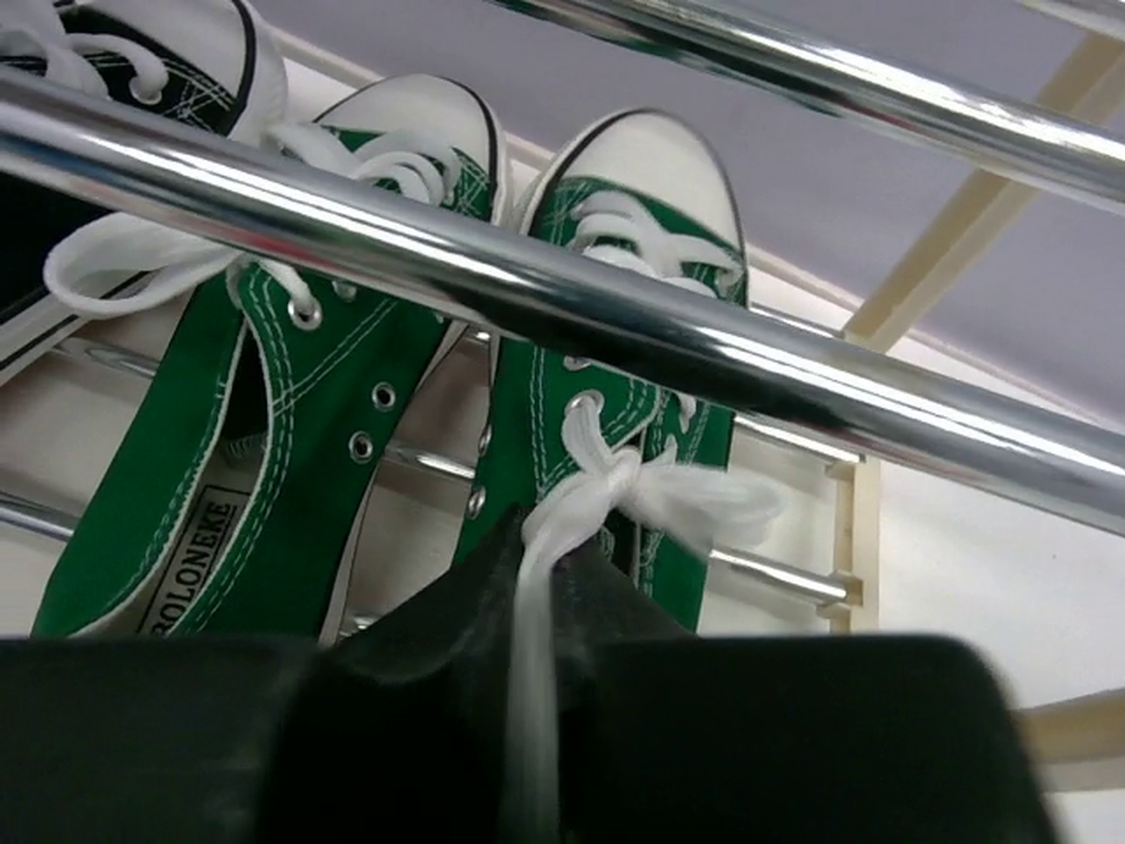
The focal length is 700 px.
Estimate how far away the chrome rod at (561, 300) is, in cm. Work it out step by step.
Real size ≈ 1.1 cm
Opposite edges: (547, 345), (576, 256)
Size in pixels = √((576 − 547)² + (345 − 256)²) = 94 px
Distance from the camera = focal length × real size ÷ size in pixels = 700 × 1.1 ÷ 94 = 8.2 cm
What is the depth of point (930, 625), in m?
0.271
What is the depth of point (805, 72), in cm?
15.4
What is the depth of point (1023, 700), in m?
0.262
